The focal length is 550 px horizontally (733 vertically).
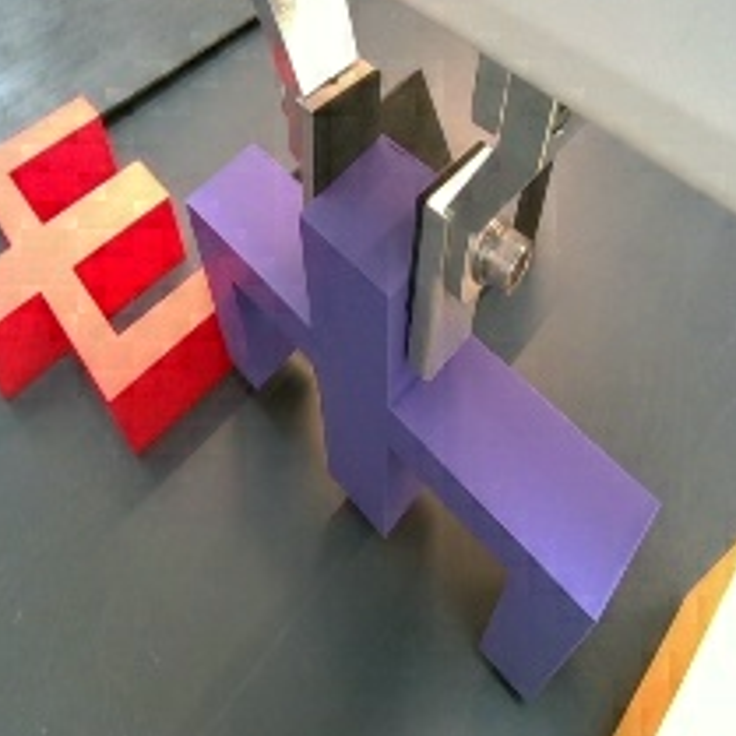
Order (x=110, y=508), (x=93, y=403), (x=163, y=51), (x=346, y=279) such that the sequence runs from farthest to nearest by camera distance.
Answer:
(x=163, y=51) > (x=93, y=403) > (x=110, y=508) > (x=346, y=279)

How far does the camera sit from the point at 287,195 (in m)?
0.199

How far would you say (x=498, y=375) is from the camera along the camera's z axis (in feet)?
0.543

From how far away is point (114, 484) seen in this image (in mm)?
224

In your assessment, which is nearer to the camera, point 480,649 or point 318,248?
point 318,248

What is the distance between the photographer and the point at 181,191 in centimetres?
31.0

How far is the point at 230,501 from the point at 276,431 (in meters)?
0.030

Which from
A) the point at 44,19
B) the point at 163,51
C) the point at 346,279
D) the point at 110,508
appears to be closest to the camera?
the point at 346,279

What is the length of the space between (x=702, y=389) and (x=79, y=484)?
269 mm

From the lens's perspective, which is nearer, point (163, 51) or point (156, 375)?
point (156, 375)

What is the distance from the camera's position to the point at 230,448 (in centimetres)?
23.1

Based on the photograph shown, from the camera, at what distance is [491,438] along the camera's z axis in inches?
6.11

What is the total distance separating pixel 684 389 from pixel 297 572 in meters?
0.177

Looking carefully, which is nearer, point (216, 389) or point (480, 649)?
point (480, 649)

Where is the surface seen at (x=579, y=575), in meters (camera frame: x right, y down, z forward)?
(0.053, 0.039, 0.137)

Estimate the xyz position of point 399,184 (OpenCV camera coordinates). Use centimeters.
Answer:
(0.8, -3.7, 15.0)

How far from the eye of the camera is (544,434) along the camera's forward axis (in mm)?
156

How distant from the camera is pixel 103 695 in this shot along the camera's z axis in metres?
0.184

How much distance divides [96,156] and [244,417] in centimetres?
15.7

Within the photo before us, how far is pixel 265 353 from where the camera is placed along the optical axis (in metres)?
0.231

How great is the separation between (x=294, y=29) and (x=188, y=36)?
0.271 meters

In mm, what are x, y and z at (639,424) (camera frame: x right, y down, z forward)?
(115, 18, 236)
